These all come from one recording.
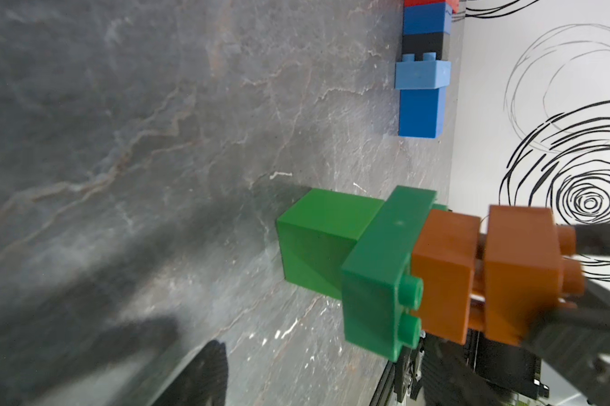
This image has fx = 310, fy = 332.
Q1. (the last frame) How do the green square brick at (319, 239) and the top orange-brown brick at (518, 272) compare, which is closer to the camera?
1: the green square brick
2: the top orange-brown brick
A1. 2

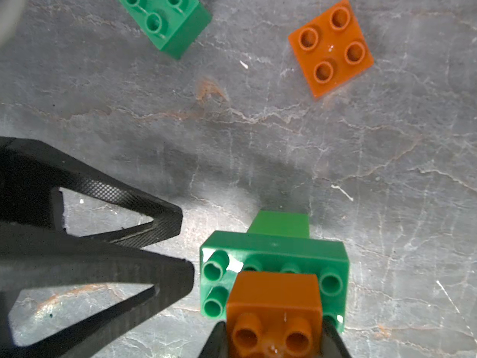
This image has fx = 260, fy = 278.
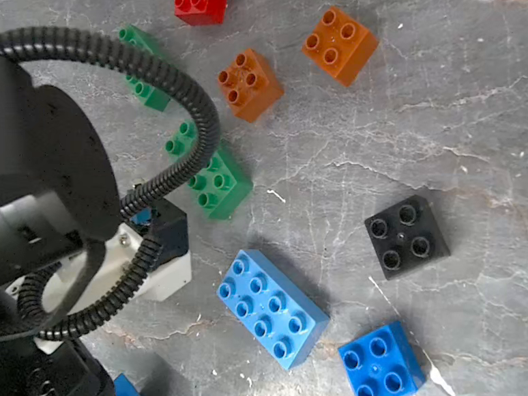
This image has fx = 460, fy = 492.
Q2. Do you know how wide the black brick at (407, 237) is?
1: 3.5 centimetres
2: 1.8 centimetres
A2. 1

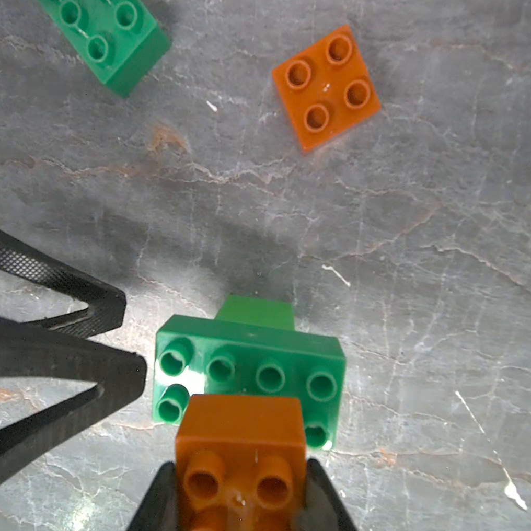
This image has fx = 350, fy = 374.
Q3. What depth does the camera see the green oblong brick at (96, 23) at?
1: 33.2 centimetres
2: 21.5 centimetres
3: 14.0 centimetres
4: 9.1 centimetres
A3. 3

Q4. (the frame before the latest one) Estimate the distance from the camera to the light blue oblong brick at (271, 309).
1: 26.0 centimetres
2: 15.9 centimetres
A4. 1

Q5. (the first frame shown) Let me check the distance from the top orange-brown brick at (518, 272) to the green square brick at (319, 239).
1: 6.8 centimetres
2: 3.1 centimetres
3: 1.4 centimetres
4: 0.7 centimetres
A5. 1

